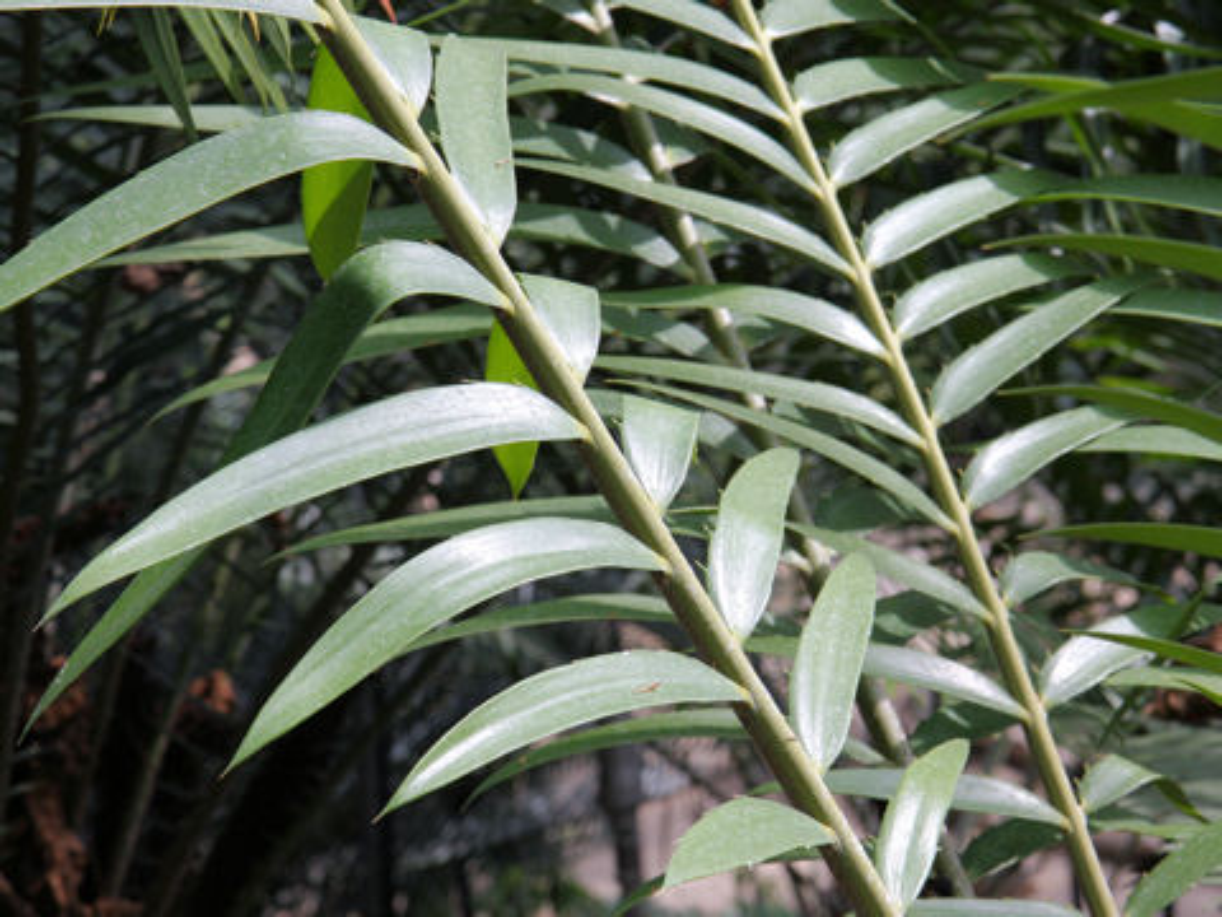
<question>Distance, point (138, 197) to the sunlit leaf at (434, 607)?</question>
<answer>163 millimetres.</answer>
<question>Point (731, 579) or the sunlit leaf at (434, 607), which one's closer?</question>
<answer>The sunlit leaf at (434, 607).</answer>
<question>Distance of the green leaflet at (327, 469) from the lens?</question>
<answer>671 millimetres.</answer>
